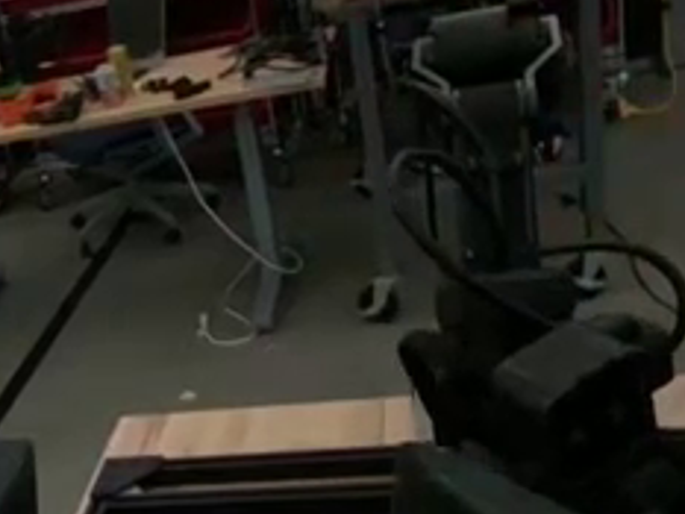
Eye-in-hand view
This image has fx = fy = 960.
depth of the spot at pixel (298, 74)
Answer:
The depth is 2.812 metres.
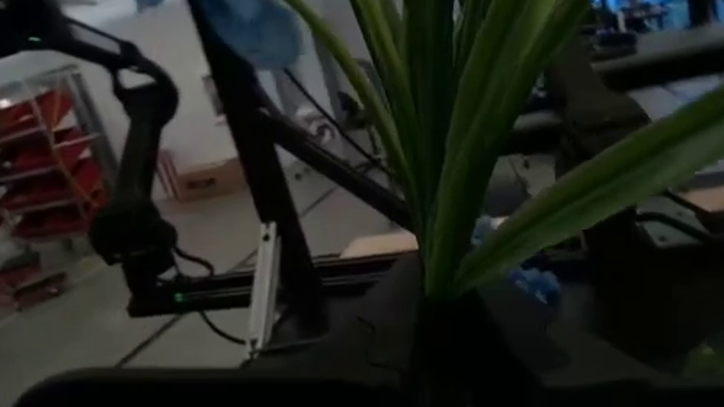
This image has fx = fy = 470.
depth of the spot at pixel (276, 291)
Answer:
The depth is 0.545 metres.
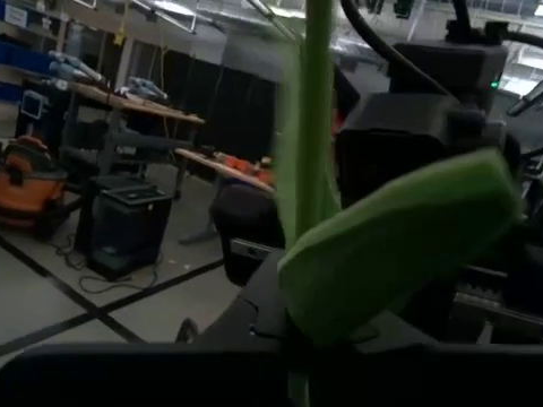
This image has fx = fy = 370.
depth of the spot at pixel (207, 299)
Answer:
The depth is 2.517 metres.
